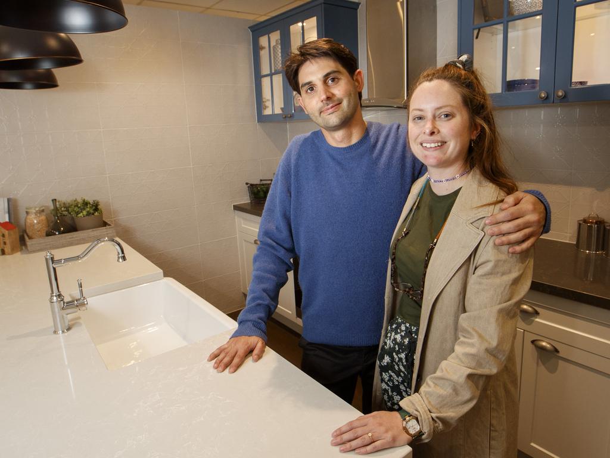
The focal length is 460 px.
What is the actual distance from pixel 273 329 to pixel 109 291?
1.77m

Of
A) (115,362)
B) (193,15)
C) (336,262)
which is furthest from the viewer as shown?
(193,15)

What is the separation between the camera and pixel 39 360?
1.31 metres

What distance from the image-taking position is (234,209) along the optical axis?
3623mm

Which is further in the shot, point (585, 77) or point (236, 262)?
point (236, 262)

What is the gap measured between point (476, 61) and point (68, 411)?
198 centimetres

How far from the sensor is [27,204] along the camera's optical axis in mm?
2758

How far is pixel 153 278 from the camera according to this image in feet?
6.57

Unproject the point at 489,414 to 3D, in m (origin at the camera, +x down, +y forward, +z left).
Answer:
(0.43, 1.06, -0.43)

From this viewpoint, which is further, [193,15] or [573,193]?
[193,15]

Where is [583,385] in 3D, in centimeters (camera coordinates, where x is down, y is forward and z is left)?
(57, 167, -102)

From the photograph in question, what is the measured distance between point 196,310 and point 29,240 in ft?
4.80

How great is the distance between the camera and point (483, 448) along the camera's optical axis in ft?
3.53

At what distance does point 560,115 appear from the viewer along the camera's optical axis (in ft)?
6.82

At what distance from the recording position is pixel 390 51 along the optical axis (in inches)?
96.8

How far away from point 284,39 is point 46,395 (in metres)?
2.65

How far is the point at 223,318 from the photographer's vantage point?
4.94 ft

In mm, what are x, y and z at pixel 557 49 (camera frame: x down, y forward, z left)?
(-683, 1738, -964)

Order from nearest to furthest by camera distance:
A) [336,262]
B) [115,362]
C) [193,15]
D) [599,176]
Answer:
[336,262] < [115,362] < [599,176] < [193,15]

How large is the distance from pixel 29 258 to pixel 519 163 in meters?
2.58

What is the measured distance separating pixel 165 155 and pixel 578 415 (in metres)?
2.80

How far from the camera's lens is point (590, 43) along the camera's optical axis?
168cm

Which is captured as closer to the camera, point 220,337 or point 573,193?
point 220,337
